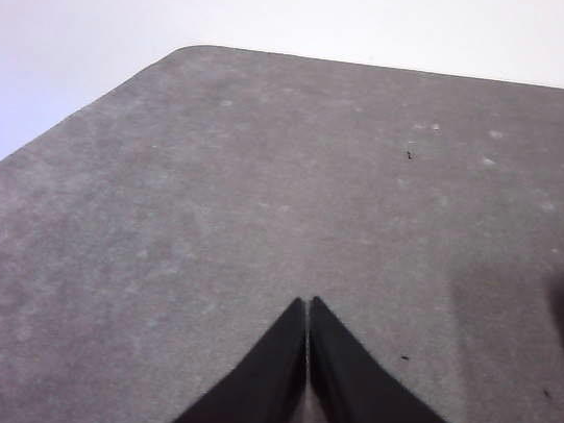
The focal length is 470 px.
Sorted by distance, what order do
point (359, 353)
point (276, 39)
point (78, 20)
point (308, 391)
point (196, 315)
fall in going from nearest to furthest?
1. point (359, 353)
2. point (308, 391)
3. point (196, 315)
4. point (276, 39)
5. point (78, 20)

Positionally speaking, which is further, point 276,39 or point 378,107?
point 276,39

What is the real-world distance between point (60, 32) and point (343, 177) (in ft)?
1.962

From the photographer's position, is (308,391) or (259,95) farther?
(259,95)

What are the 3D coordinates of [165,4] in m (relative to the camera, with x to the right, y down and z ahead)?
(-0.175, -0.312, 0.719)

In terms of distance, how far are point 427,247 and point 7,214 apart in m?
0.305

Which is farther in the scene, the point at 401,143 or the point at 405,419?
the point at 401,143

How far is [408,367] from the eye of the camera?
0.846 feet

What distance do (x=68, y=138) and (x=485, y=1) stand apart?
0.546 m

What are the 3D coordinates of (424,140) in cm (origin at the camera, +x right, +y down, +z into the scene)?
(15.3, -7.6, 49.6)

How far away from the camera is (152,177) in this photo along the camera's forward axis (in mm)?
409

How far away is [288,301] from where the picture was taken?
0.296m

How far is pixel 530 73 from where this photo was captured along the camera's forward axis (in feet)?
2.160

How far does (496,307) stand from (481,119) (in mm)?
323

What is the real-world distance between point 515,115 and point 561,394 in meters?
0.410

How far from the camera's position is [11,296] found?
0.956ft

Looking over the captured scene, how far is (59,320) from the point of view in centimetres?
27.8

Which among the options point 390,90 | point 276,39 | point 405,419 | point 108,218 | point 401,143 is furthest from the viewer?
point 276,39

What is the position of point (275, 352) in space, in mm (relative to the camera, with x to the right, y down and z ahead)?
(-1, 28, 97)

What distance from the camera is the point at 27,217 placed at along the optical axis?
0.355 m

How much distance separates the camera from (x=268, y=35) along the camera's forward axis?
0.711 meters

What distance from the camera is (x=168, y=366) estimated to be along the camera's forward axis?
0.836 ft

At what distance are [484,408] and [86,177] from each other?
336mm
